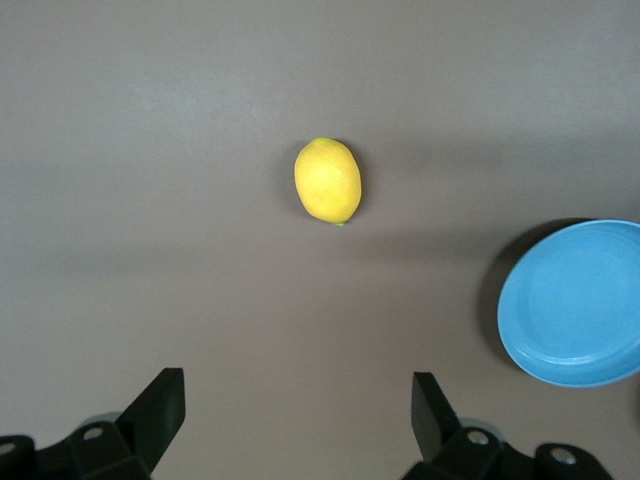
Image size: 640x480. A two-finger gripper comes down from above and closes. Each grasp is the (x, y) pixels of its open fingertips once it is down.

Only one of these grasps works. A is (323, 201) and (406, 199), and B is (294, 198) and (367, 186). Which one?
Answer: B

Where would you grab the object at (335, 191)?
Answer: [[287, 180], [370, 180]]

